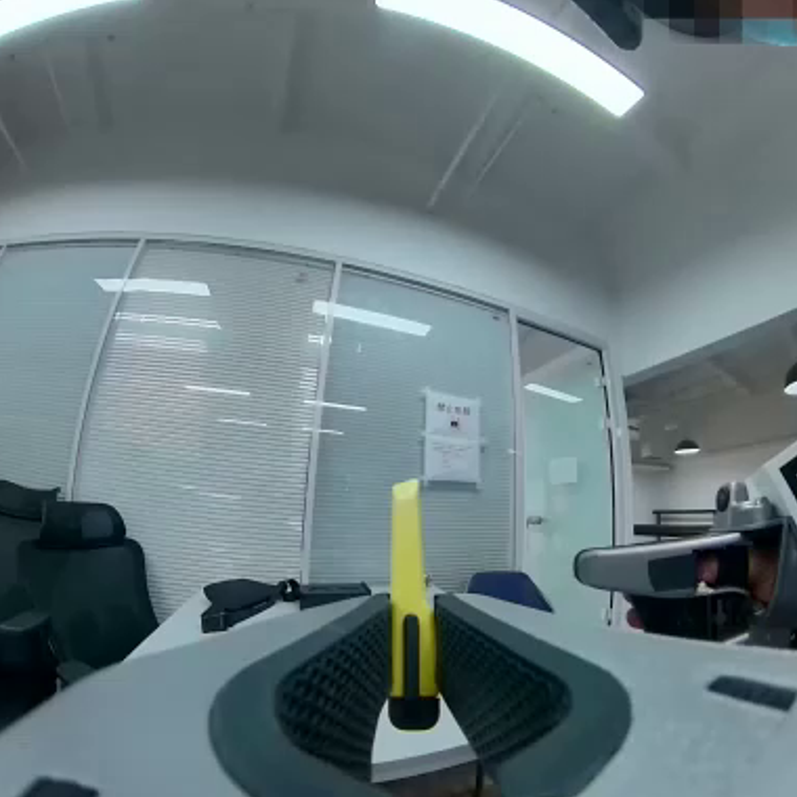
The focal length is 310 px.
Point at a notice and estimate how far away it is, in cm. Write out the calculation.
Pixel: (447, 445)
Endpoints: (450, 482), (454, 394)
Span in pixels = sqrt((454 - 450)^2 + (482 - 394)^2) = 88 px
Real span: about 44.6 cm
Distance from the camera = focal length * real span / span in pixels = 310 * 44.6 / 88 = 157.1 cm
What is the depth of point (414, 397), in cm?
153.1
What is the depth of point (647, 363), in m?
1.905
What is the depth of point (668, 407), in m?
4.124
